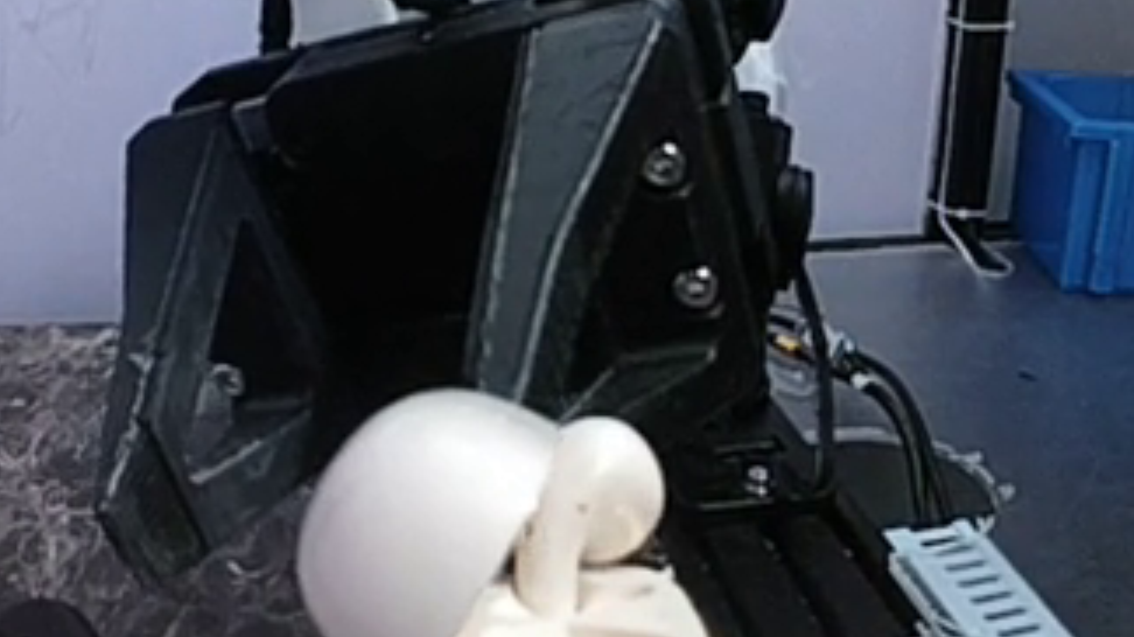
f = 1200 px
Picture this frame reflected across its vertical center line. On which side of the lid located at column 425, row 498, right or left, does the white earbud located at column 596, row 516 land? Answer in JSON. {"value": "left"}
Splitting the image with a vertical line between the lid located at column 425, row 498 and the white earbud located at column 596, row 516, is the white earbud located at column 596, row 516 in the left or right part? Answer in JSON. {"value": "right"}
